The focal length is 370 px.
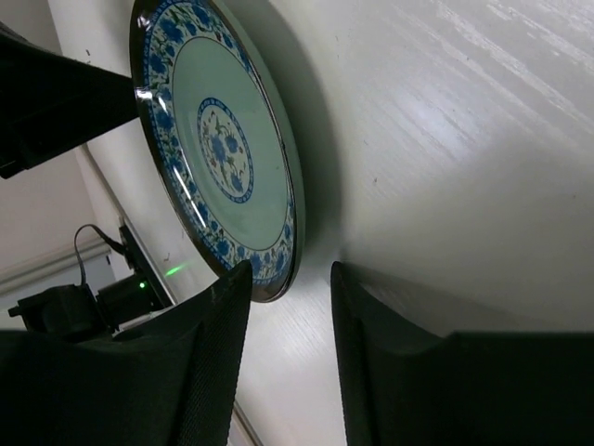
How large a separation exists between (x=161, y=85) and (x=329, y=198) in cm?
12.3

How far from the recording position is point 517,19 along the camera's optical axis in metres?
0.067

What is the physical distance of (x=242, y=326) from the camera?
0.126 meters

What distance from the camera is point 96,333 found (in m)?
0.433

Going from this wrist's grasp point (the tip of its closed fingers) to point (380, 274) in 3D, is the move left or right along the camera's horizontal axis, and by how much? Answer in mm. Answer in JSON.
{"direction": "right", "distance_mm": 32}

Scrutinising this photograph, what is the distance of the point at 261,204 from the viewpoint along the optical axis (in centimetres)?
16.8

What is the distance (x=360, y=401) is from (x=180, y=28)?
6.21 inches

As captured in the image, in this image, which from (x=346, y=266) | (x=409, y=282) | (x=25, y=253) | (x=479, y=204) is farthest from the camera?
(x=25, y=253)

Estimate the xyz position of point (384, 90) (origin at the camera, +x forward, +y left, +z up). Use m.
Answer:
(0.096, -0.021, 0.034)

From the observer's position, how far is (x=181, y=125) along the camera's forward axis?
20.1 centimetres

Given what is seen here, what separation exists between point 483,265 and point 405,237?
0.024 metres

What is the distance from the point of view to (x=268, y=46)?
126 mm

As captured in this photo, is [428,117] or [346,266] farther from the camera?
[346,266]

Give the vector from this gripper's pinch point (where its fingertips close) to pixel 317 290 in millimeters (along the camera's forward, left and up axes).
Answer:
(14, -11, -12)

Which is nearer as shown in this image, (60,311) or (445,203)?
(445,203)

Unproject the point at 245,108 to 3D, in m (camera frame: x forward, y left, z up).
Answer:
(0.147, 0.024, 0.045)

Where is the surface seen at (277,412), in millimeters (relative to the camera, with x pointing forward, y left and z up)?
(285, 22, -151)

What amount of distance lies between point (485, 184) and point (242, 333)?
91 mm

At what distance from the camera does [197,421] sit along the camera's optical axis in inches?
2.97

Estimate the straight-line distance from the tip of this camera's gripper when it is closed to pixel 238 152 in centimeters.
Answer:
5.8

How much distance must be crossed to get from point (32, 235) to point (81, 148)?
0.259m

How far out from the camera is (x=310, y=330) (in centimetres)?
18.4

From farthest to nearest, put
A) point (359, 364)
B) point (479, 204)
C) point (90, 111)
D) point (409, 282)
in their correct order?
point (90, 111) → point (409, 282) → point (479, 204) → point (359, 364)

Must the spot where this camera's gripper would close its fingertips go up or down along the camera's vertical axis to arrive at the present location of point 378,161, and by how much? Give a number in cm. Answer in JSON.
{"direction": "up", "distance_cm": 3.6}

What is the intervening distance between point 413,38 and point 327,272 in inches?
3.71

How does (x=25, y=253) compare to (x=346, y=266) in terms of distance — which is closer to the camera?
(x=346, y=266)

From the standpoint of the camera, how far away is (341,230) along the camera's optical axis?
5.24 inches
